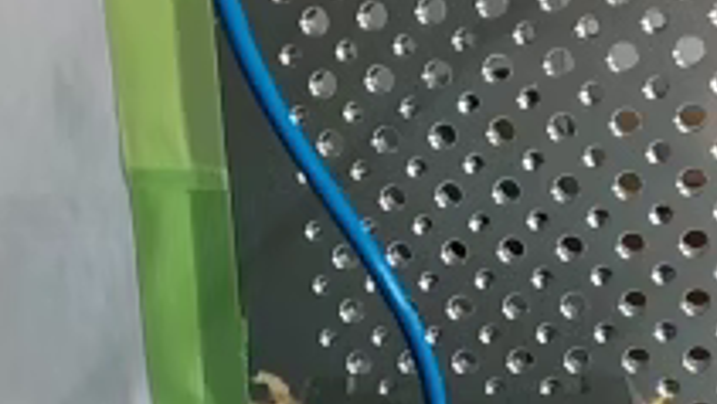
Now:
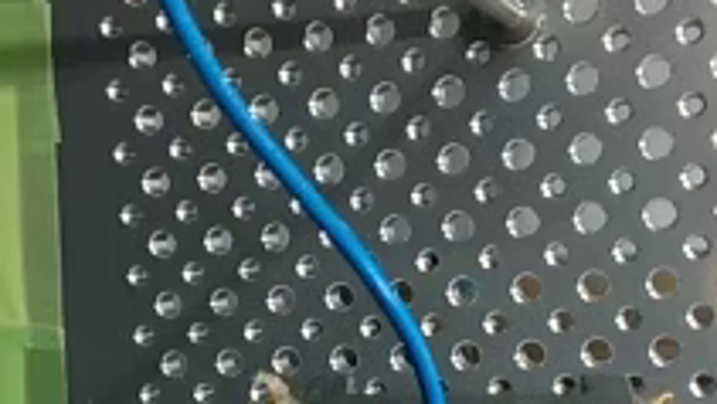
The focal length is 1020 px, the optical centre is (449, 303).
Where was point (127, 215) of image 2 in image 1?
[286, 56]
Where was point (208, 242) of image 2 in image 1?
[368, 82]
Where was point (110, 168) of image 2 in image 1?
[268, 7]
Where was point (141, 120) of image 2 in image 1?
out of view
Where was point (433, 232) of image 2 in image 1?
[598, 64]
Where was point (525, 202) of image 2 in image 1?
[693, 30]
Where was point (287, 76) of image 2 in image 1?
out of view
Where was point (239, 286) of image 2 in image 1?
[402, 123]
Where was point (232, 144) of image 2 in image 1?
out of view
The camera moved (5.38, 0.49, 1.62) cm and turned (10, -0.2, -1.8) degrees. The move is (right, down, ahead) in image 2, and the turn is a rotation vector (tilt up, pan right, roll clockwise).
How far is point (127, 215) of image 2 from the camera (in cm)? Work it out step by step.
In image 1: (286, 56)
Lens distortion: small
Corrected for the turn = (286, 56) rotated by (-10, 0.2, 1.8) degrees = (299, 234)
Shift in x = 299 - 127 = 172 px
Pixels from centre = 299 - 449 = -150 px
Depth = (focal length × move right - pixels from centre × move ahead) / shift = (1020 × 5.38 - (-150) × 1.62) / 172 = (5487.6 - (-243)) / 172 = 5730.6 / 172 = 33.3 cm
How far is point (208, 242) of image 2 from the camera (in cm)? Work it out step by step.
In image 1: (368, 82)
Lens distortion: small
Corrected for the turn = (368, 82) rotated by (-10, 0.2, 1.8) degrees = (377, 261)
Shift in x = 377 - 208 = 169 px
Pixels from centre = 377 - 449 = -72 px
Depth = (focal length × move right - pixels from centre × move ahead) / shift = (1020 × 5.38 - (-72) × 1.62) / 169 = (5487.6 - (-116.64)) / 169 = 5604.24 / 169 = 33.2 cm
